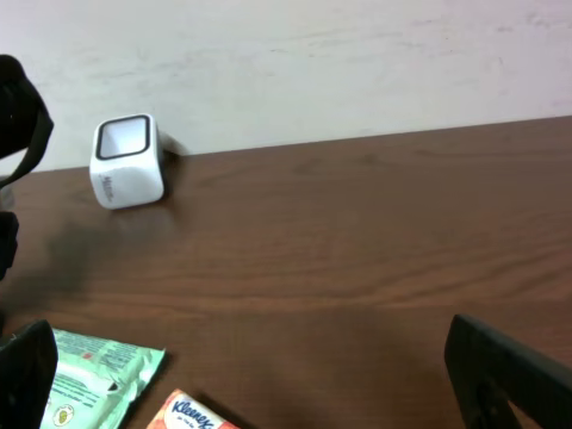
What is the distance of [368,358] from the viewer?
0.900ft

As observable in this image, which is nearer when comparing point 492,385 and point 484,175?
point 492,385

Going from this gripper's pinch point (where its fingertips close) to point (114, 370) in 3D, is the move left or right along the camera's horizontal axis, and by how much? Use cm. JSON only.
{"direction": "left", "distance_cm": 10.7}

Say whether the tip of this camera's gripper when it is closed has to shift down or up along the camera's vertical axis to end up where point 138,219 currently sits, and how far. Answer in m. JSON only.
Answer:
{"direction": "up", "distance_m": 0.028}

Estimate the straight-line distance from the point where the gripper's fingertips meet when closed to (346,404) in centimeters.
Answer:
18.1

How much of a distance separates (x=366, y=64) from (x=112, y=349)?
47.0cm

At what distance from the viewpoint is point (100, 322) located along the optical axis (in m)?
0.32

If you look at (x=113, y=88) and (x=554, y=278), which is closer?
(x=554, y=278)

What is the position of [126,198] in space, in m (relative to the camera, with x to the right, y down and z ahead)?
(-0.202, -0.020, 0.472)

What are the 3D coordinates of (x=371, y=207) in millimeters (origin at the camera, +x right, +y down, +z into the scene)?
(91, -7, 429)

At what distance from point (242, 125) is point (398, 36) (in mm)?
244

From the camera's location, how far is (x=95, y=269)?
1.261 feet

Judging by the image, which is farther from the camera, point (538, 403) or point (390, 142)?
point (390, 142)

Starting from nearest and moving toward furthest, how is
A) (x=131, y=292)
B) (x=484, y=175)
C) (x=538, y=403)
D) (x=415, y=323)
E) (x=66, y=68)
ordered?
(x=538, y=403) → (x=415, y=323) → (x=131, y=292) → (x=484, y=175) → (x=66, y=68)

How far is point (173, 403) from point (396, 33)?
50.5 cm

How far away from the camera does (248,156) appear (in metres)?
0.57

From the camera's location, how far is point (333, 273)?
0.35 metres

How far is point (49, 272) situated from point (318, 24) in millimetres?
447

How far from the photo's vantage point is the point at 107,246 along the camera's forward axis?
420mm

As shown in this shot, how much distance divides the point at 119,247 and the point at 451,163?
405 mm

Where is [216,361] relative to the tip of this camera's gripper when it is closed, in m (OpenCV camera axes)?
(-0.042, 0.074, 0.187)

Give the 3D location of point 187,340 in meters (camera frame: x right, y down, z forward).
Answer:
(-0.078, 0.099, 0.299)

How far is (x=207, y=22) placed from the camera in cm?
50.8

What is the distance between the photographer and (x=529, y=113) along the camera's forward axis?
581 millimetres

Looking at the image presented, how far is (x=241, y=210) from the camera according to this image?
0.45 m

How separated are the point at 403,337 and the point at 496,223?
172 mm

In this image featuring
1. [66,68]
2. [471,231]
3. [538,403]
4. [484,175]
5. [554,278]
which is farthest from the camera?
[66,68]
